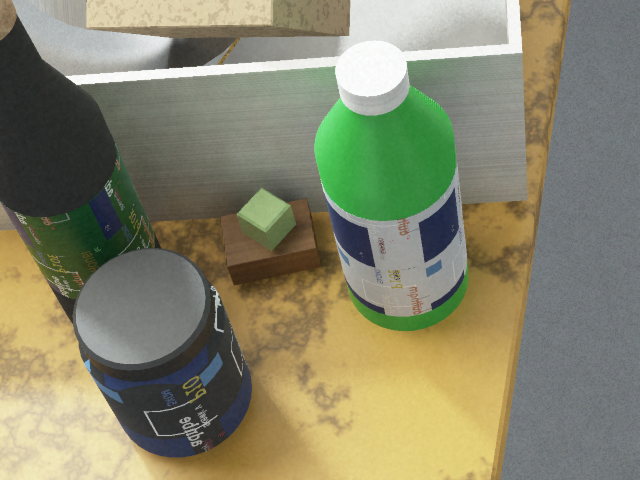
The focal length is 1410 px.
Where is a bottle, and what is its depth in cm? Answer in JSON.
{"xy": [392, 192], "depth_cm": 61.3}
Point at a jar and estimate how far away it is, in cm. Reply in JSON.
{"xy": [162, 352], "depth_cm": 61.6}
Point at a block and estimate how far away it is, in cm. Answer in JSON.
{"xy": [266, 219], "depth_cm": 71.4}
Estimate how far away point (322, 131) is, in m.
0.629
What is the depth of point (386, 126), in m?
0.599
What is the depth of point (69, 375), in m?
0.727
